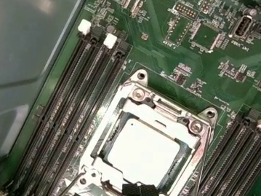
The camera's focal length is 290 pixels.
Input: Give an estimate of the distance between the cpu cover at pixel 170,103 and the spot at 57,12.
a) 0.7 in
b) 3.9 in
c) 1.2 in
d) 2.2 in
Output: b
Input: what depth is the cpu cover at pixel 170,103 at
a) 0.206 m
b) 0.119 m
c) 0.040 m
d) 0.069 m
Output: a
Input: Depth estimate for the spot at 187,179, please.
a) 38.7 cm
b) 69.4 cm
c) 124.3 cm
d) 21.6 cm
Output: d
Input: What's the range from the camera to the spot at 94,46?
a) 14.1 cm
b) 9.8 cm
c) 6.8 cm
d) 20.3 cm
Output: d
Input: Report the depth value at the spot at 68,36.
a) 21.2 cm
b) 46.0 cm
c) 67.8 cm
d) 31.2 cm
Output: a
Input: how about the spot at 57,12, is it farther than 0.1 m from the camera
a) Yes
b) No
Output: a
